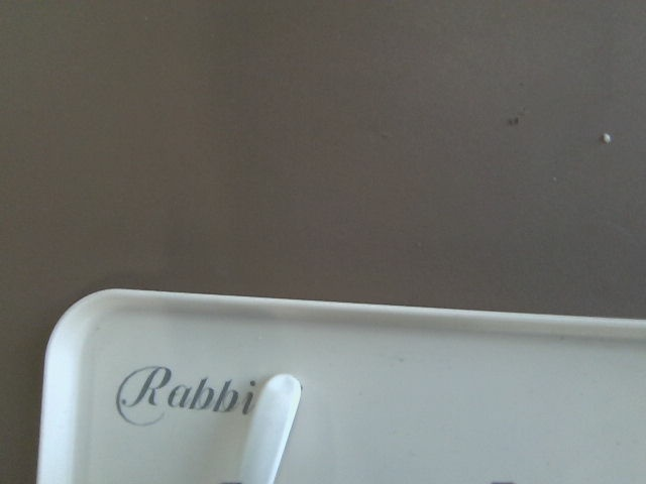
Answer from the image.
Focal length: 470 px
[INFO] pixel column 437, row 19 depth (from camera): 209 mm
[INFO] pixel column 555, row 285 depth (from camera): 194 mm
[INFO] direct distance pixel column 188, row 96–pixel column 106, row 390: 145 mm
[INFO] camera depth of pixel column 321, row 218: 211 mm
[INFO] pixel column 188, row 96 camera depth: 224 mm
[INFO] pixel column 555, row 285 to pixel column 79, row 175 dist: 226 mm
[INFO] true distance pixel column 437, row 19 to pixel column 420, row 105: 40 mm
